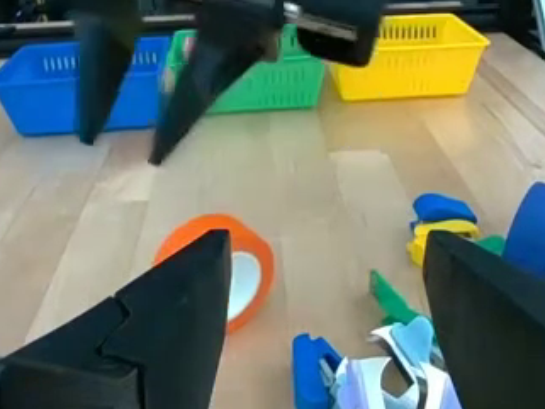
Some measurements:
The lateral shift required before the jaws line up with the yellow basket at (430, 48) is 0.133 meters to the right.
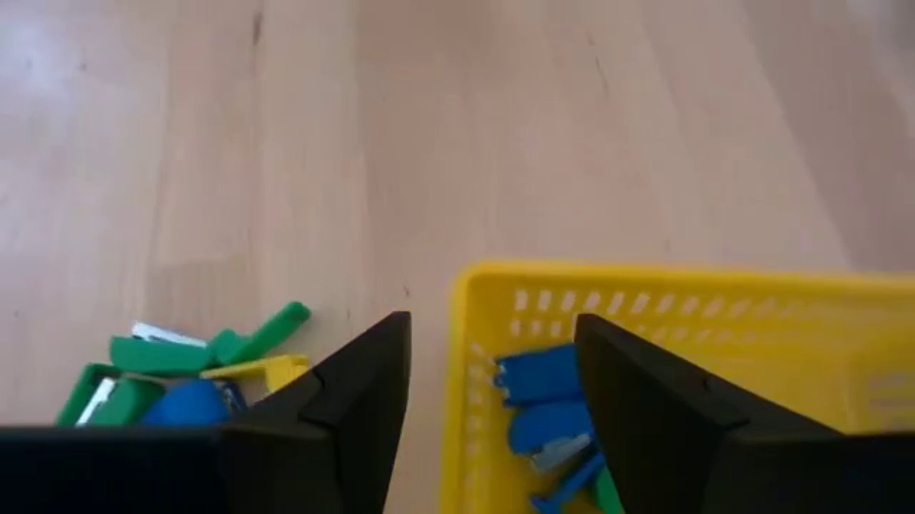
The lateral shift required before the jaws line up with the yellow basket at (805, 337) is 0.107 meters to the right.
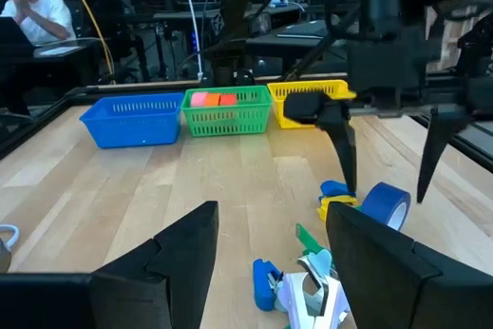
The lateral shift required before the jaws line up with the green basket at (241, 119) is 0.014 meters to the left.
